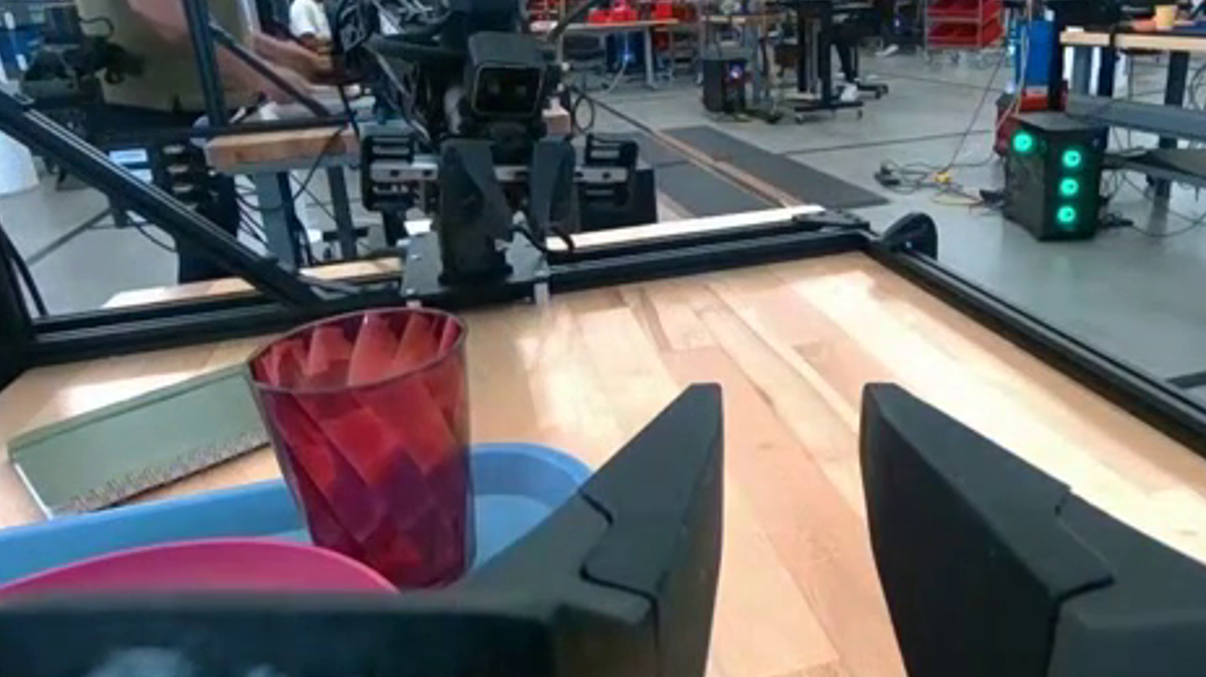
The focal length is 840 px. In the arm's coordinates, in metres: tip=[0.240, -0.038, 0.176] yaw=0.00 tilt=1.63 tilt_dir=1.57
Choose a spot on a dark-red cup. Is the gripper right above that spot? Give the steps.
Dark-red cup: at (376, 509)
Spot straight below the gripper: below the picture
Error right in the picture: about -0.152 m
Error up in the picture: about 0.195 m
Picture right, in the arm's axes = (cos(yaw), sin(yaw)) = (cos(0.00), sin(0.00)) = (1.000, 0.000)
Picture up, in the arm's axes = (-sin(yaw), cos(yaw)) = (0.000, 1.000)
Move = error right * picture right + error up * picture up = -0.152 * (1.000, 0.000) + 0.195 * (0.000, 1.000) = (-0.152, 0.195) m
New position = tip + move = (0.240, -0.038) + (-0.152, 0.195) = (0.088, 0.157) m
Length of the move = sqrt((-0.152)^2 + 0.195^2) = 0.247 m
Lined up (within 0.02 m)? 0.247 >= 0.02, so no
